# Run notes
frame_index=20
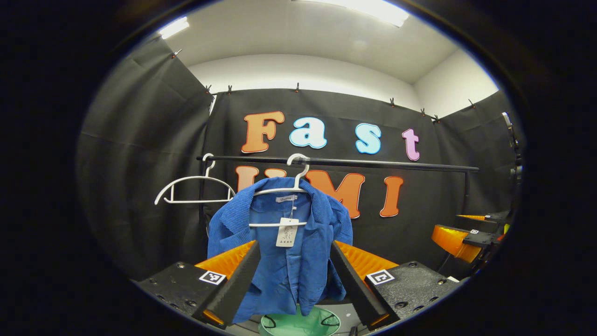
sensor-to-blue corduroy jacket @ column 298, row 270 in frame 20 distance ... 0.349 m.
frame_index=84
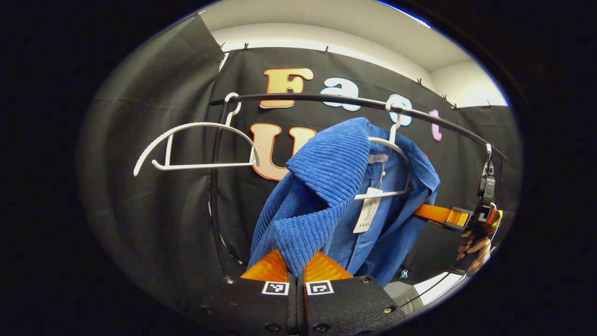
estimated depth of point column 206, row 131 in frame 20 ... 0.970 m.
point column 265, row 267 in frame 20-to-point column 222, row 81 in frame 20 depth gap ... 0.897 m.
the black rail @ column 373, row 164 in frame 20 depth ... 0.301 m.
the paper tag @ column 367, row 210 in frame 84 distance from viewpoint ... 0.238 m.
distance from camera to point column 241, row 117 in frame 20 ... 0.982 m.
